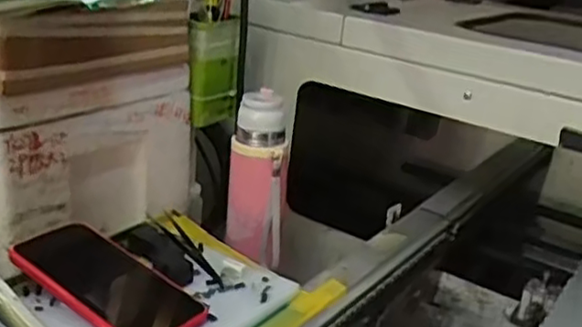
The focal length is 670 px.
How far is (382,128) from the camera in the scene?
1.299m

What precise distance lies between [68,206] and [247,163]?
0.619 ft

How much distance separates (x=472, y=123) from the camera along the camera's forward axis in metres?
0.756

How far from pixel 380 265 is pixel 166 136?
0.894 ft

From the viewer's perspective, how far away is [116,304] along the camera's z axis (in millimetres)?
907

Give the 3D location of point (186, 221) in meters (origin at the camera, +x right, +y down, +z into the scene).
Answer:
(-0.101, 0.055, 0.647)

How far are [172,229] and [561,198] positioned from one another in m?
0.785

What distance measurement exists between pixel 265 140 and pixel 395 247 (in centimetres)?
17.8

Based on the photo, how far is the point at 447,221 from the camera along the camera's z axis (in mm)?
789

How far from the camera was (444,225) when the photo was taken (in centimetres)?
78.3

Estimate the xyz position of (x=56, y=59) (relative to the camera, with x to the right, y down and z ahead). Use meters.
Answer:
(-0.217, -0.095, 0.617)

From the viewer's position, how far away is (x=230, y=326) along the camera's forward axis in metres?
0.528

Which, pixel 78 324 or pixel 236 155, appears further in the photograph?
pixel 236 155

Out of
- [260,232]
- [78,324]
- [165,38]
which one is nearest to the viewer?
[78,324]

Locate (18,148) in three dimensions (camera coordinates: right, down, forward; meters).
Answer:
(-0.242, -0.013, 0.595)

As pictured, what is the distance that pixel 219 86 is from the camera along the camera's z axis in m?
0.809

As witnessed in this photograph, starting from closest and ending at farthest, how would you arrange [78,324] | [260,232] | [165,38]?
[78,324] → [165,38] → [260,232]

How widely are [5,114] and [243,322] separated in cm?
27.5

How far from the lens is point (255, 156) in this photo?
71.9 cm

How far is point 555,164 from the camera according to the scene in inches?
43.03

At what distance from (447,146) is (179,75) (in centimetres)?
70.7

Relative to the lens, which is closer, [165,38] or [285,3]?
[165,38]

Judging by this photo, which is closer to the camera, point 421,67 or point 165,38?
point 165,38
